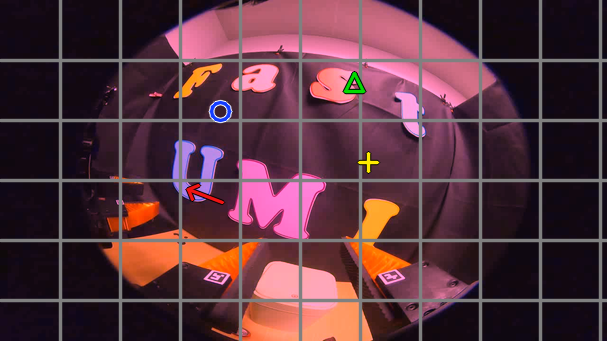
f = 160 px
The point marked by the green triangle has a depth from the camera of 0.53 m.
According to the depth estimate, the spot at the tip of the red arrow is 0.58 m from the camera.
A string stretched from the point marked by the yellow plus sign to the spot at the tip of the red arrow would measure 0.81 m.
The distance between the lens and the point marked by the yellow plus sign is 0.52 m.
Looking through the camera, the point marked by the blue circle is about 0.57 m away.
